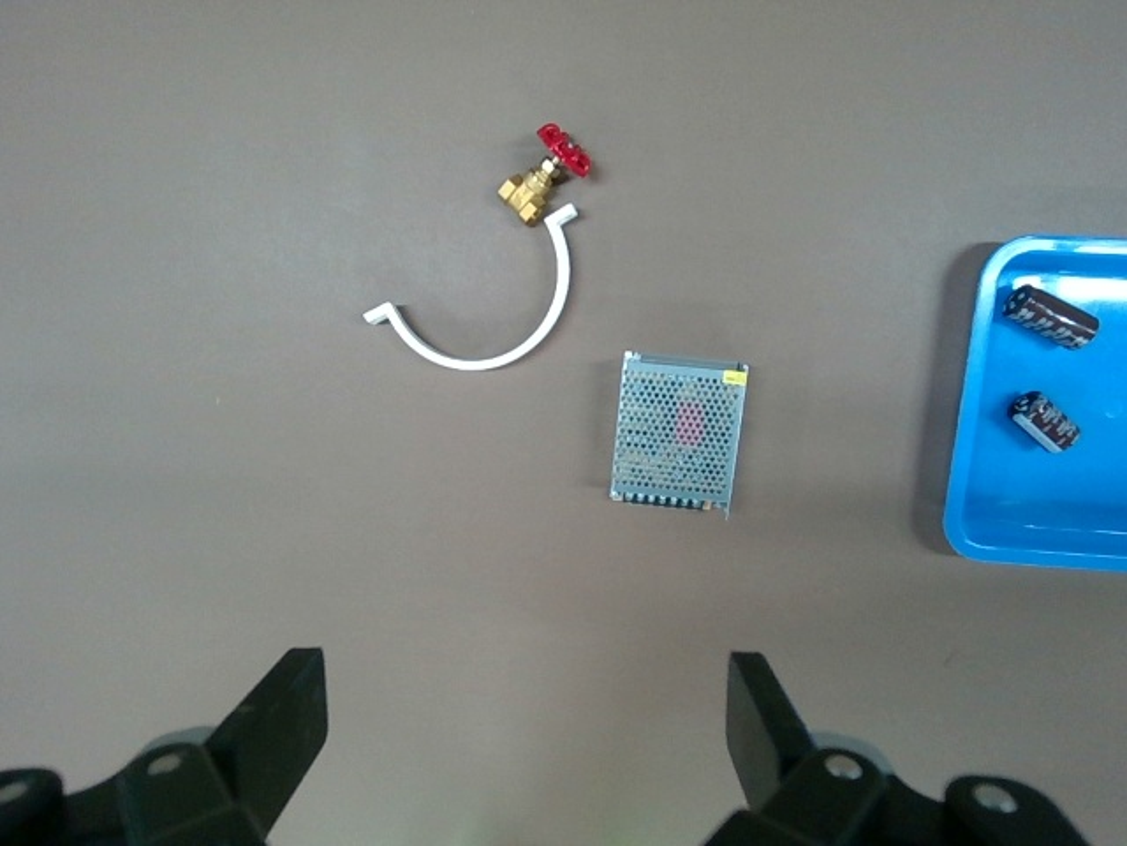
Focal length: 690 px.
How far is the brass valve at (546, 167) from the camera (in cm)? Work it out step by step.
Actual span ≈ 6.8 cm
Opposite edges: (510, 204), (571, 143)
Span in the image = √((571 − 510)² + (204 − 143)²) = 86 px
Depth = focal length × actual span ÷ span in the image = 690 × 6.8 ÷ 86 = 54.6 cm
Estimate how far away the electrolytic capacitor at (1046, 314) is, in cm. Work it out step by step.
Actual span ≈ 6.8 cm
Opposite edges: (1012, 296), (1093, 339)
Span in the image = √((1093 − 1012)² + (339 − 296)²) = 92 px
Depth = focal length × actual span ÷ span in the image = 690 × 6.8 ÷ 92 = 51.0 cm
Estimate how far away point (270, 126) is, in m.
0.58
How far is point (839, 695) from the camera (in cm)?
62.5
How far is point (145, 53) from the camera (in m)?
0.57
